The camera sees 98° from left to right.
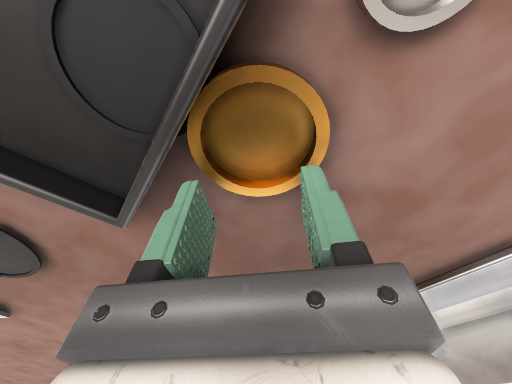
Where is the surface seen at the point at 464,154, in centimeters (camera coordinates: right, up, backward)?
(12.4, 2.2, -13.2)

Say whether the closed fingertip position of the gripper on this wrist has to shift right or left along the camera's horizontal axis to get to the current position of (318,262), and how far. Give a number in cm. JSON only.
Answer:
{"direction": "right", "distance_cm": 2.5}

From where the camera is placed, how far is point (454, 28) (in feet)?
0.306

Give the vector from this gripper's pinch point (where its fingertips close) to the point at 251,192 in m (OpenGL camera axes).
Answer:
(-0.002, 0.004, -0.012)

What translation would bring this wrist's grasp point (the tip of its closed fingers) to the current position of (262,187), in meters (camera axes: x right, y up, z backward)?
(0.005, 0.007, -0.010)

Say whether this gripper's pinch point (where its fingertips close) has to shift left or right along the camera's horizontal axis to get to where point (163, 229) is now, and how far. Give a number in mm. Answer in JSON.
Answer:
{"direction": "left", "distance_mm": 39}

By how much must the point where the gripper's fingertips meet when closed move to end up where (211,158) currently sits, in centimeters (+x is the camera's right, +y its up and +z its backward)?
(-2.6, 2.4, -0.3)

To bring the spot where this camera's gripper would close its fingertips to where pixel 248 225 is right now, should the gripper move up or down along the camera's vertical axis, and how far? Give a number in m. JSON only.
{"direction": "down", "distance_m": 0.023}

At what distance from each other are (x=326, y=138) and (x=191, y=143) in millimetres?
72

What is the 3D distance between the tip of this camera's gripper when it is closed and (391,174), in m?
0.090

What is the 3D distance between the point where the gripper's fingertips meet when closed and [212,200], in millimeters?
41

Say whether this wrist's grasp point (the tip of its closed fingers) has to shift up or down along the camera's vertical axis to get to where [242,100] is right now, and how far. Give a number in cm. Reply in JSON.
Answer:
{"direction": "up", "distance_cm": 5.1}

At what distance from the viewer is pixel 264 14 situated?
9.1 centimetres

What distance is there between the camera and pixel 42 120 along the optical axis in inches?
4.66

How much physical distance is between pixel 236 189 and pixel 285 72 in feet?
0.235

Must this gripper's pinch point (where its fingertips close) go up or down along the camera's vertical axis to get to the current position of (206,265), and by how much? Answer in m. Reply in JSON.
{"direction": "down", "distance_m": 0.035}

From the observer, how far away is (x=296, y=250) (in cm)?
19.7

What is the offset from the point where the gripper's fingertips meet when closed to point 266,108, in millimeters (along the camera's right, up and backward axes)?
(6, 47, 15)

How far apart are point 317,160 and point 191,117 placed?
72 millimetres

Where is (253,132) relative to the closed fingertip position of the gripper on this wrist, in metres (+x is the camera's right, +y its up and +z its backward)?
(0.000, 0.037, 0.007)
